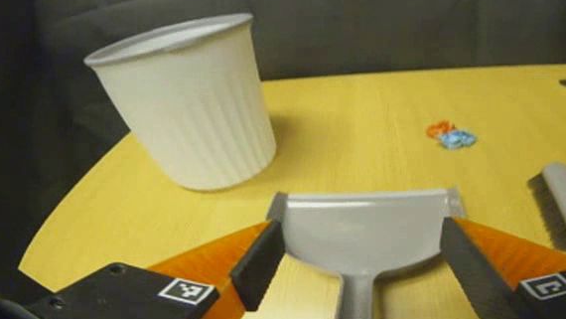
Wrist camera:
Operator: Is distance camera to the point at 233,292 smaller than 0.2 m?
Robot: yes
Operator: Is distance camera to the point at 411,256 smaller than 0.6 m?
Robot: yes
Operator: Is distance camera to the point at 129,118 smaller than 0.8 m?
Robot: yes
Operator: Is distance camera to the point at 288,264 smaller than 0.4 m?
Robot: yes
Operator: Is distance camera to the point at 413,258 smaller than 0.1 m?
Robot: no
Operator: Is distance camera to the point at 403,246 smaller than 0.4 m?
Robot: yes
